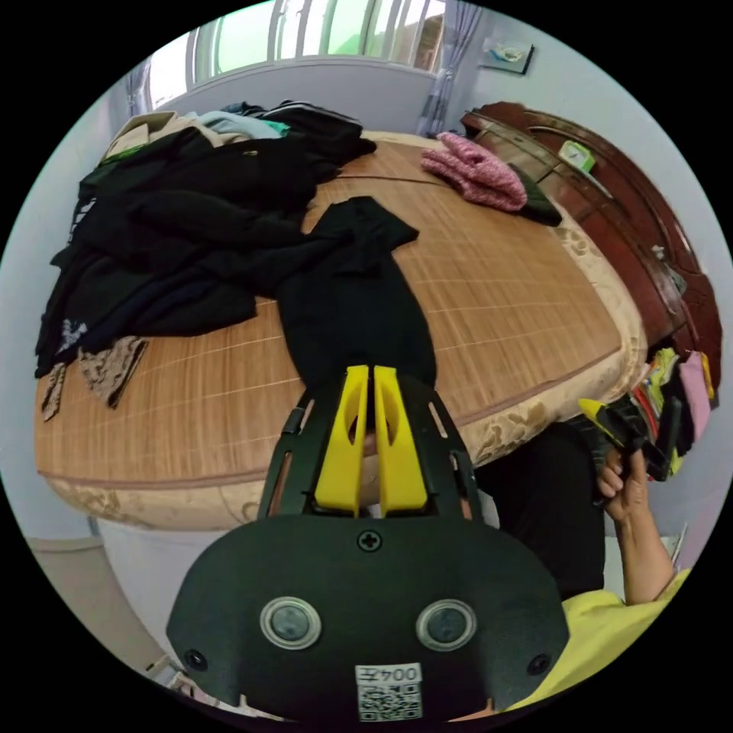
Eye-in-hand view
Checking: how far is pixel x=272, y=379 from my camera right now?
25.9 centimeters
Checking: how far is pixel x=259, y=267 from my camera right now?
28.8 centimeters
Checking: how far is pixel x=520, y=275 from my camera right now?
40.9 centimeters
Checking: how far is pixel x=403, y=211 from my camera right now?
43.4 centimeters
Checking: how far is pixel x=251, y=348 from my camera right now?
27.0 centimeters
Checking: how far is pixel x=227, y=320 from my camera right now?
26.8 centimeters
